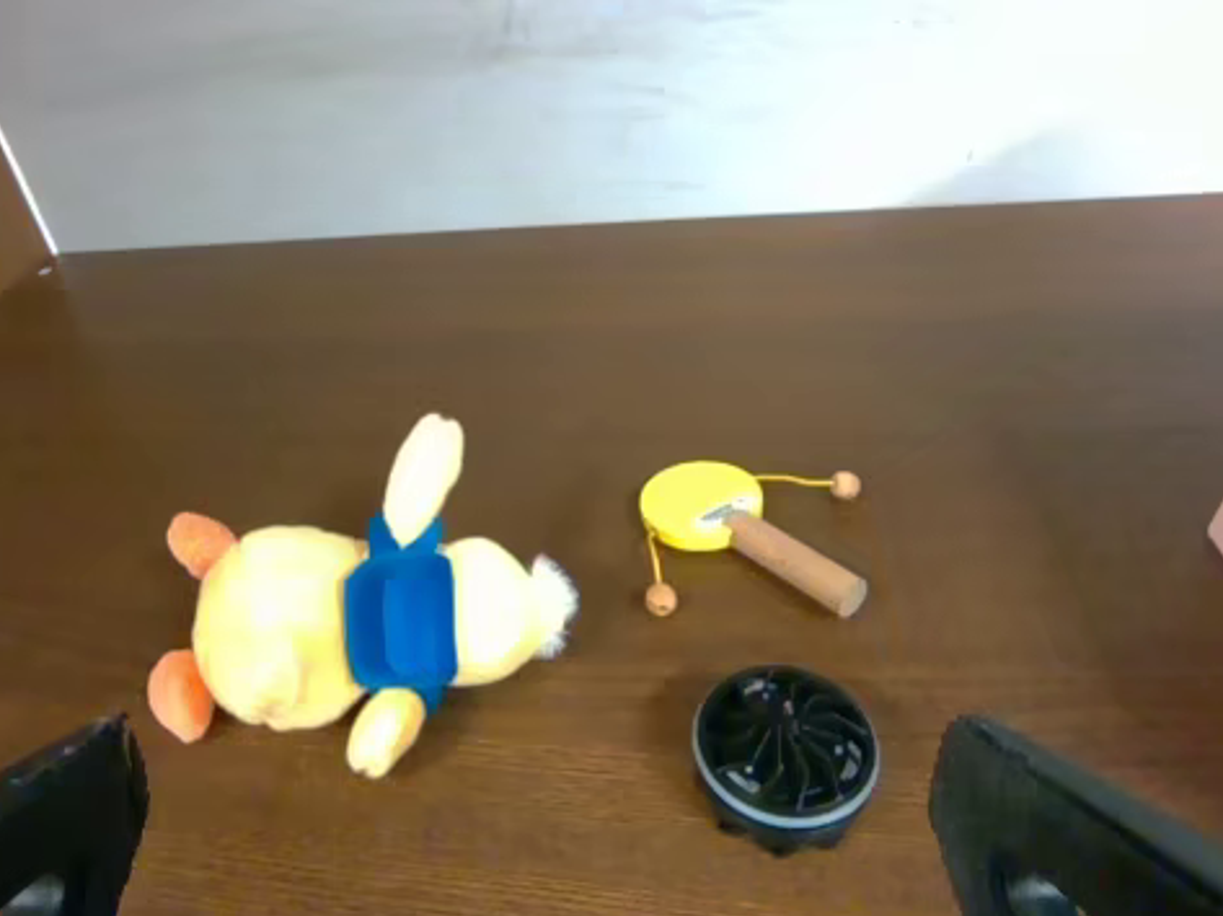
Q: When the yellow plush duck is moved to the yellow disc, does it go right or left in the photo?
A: Right.
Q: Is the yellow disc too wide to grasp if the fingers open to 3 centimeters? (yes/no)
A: Yes.
